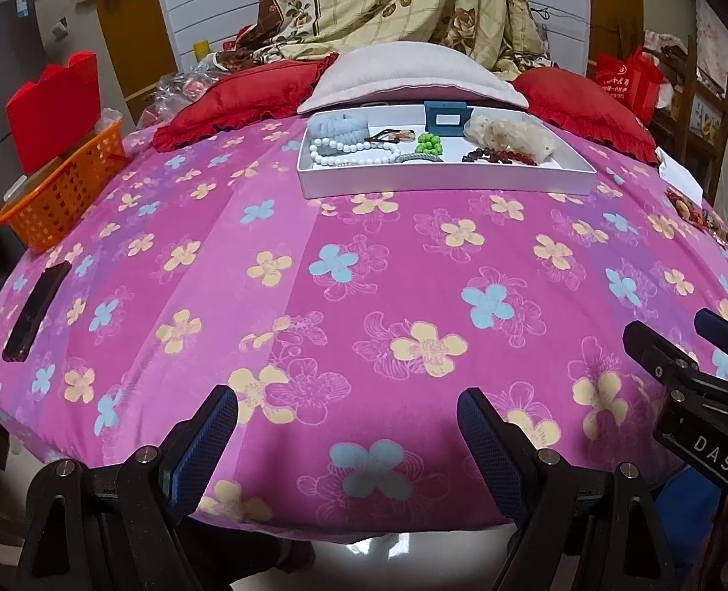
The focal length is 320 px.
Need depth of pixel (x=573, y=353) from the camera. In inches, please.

6.9

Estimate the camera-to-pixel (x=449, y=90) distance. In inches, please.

18.7

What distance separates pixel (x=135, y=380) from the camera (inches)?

7.3

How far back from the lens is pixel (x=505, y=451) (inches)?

3.0

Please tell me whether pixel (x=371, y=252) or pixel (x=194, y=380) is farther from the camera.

pixel (x=371, y=252)

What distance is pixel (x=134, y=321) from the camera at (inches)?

8.8

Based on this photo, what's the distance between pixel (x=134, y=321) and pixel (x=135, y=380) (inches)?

2.5

